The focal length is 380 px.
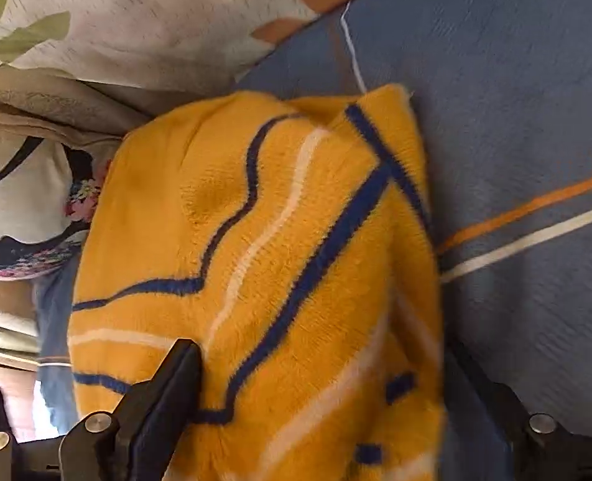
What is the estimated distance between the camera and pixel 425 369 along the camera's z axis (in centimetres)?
10.5

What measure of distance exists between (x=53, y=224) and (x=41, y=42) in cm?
24.6

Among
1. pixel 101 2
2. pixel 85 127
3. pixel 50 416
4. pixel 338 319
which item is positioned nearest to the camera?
pixel 338 319

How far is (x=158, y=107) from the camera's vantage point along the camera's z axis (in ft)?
1.005

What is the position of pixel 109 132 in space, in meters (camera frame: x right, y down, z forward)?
(-0.197, -0.111, 0.356)

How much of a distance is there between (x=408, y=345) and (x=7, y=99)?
14.68 inches

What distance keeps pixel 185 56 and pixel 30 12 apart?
118 mm

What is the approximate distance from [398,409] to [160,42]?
25.1 cm

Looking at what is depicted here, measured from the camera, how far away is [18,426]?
130.6 cm

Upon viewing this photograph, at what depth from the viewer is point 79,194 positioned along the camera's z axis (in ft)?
1.226

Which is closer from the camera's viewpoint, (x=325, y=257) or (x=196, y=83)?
(x=325, y=257)

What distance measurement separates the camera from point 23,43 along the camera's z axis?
0.602 feet

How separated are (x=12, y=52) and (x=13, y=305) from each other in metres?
0.619

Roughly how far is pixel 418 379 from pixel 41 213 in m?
0.407

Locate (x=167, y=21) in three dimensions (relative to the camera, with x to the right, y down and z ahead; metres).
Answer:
(-0.083, -0.138, 0.205)

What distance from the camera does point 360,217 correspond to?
10.1 cm

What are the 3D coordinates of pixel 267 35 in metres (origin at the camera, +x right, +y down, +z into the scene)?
(-0.020, -0.131, 0.220)

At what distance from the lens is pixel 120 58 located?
0.229m

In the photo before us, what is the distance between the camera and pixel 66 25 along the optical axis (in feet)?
0.597

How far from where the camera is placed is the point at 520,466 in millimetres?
62

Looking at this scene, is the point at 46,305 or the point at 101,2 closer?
the point at 101,2

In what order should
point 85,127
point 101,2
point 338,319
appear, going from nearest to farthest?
1. point 338,319
2. point 101,2
3. point 85,127

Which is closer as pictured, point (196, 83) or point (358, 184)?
point (358, 184)
